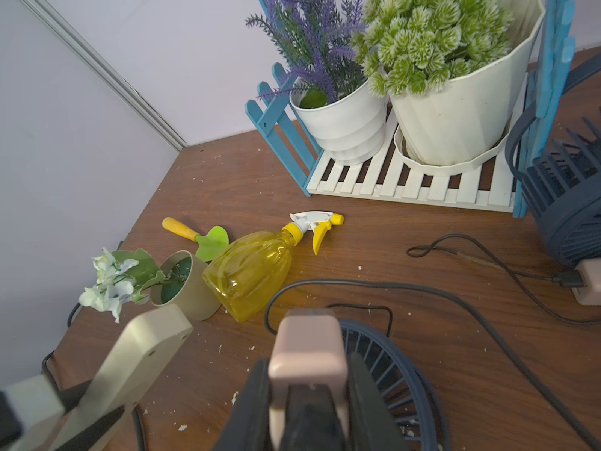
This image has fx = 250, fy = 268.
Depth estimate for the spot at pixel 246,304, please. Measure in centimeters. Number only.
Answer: 31.1
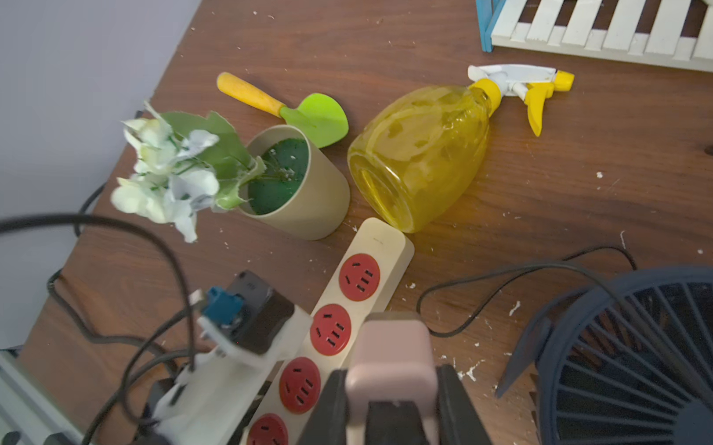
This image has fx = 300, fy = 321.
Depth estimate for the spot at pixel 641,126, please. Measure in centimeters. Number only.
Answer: 20.9
